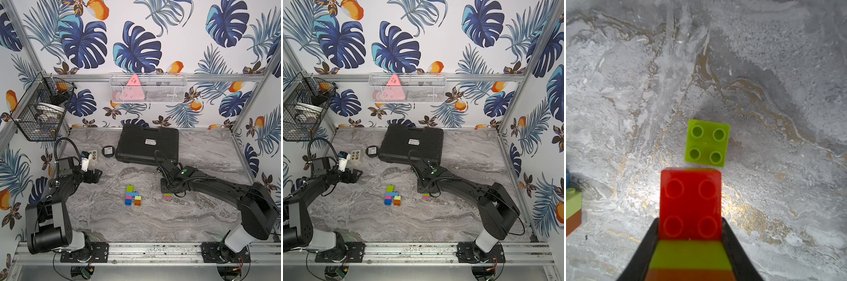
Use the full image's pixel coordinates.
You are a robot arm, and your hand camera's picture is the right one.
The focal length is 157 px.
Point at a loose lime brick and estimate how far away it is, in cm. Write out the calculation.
Location: (707, 143)
Edge pixels: (686, 140), (727, 146)
Span in pixels = √((727 - 686)² + (146 - 140)²) = 41 px
True span ≈ 3.1 cm
Distance = focal length × true span / span in pixels = 157 × 3.1 / 41 = 11.9 cm
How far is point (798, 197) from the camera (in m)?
0.156
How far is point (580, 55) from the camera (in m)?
0.161
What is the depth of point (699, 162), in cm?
12.0
